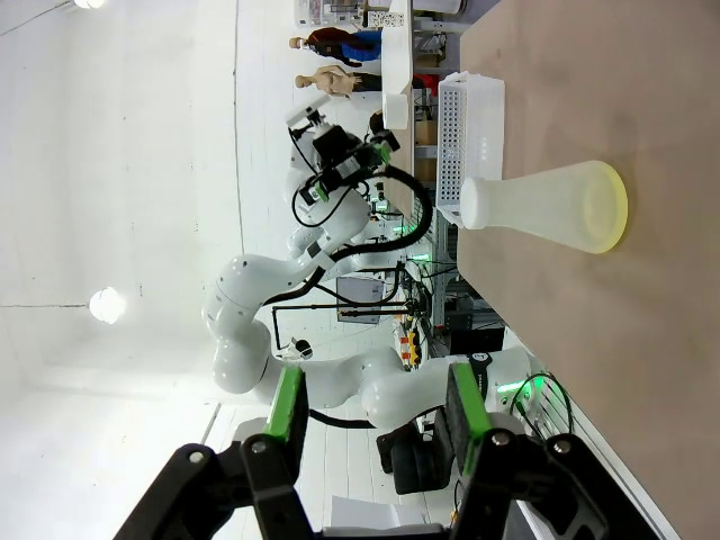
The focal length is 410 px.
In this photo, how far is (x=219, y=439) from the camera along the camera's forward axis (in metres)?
2.987

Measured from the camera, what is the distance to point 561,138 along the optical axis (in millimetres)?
483

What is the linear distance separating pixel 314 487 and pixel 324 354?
1433 mm

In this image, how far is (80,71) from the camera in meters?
3.187

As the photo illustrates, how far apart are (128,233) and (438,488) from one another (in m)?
3.821

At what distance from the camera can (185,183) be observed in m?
3.817

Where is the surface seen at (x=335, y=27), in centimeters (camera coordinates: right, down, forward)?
(-27.5, -242.1, 343.4)

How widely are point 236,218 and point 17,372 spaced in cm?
320.6

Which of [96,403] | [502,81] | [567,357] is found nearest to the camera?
[567,357]

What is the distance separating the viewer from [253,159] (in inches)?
152.78

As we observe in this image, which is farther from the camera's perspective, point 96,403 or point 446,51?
point 446,51

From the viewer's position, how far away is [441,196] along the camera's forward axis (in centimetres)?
90.6

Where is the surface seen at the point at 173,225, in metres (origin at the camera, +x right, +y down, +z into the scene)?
(-1.990, -0.538, 3.916)

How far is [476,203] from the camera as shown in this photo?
32.1 cm

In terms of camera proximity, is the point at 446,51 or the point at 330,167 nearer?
the point at 330,167

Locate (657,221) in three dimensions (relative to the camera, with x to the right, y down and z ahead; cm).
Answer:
(28.1, -5.4, 31.6)

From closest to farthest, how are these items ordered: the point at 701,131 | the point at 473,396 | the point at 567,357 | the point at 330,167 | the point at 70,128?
1. the point at 473,396
2. the point at 701,131
3. the point at 567,357
4. the point at 330,167
5. the point at 70,128

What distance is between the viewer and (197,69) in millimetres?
3477

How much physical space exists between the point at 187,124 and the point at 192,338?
2.315 metres

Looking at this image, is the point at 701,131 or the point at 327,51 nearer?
the point at 701,131

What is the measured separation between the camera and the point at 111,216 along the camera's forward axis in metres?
3.755

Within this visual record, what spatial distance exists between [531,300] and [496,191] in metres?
0.348

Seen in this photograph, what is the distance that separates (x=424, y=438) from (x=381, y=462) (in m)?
0.440
